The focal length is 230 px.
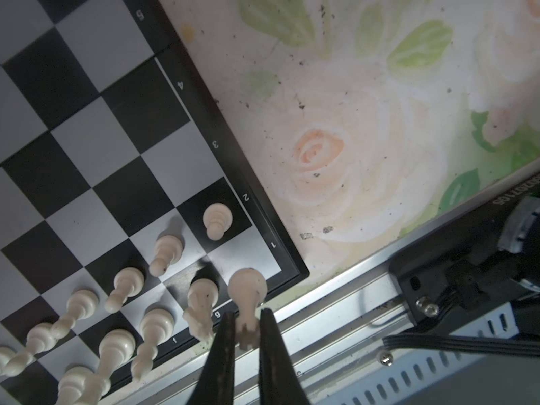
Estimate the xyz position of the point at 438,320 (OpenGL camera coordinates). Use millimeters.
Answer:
(114, -75, -171)

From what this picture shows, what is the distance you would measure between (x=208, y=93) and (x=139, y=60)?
0.115 feet

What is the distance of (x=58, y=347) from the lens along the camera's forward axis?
0.435 ft

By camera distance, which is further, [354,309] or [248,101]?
[354,309]

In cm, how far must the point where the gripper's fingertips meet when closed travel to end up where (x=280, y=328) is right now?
9.4

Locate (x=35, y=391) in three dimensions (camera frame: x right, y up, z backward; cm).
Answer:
(-15.3, -11.6, -13.8)

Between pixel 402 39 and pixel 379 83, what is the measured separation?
0.079 ft

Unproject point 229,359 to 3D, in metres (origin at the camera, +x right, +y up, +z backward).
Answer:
(-0.013, -0.045, -0.070)

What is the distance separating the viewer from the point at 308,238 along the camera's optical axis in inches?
6.23

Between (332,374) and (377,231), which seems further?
(332,374)

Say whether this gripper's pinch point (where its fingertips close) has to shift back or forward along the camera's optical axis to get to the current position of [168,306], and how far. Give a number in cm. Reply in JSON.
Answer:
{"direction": "forward", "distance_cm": 4.1}

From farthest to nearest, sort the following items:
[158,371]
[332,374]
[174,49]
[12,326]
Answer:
[332,374] → [158,371] → [12,326] → [174,49]

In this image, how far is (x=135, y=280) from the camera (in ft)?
0.405

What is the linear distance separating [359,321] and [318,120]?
0.488ft

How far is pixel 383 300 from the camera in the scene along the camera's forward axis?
18.2 cm

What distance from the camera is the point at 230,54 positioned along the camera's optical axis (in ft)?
0.403

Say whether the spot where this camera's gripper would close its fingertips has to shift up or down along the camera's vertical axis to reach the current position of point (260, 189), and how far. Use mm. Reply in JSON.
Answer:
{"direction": "up", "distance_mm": 55}

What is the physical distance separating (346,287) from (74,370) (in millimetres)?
188

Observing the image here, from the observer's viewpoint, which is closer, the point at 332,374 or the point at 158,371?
the point at 158,371

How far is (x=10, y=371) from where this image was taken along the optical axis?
10.7 centimetres

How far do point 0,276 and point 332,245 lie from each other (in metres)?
0.202

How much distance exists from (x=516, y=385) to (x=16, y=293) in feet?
1.240

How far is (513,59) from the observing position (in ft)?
0.488

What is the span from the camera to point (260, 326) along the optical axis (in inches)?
3.33

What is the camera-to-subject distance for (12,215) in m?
0.110

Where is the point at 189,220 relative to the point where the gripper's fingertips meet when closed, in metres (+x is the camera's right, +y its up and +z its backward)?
(-0.036, 0.039, -0.031)

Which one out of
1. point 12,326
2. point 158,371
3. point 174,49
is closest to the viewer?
point 174,49
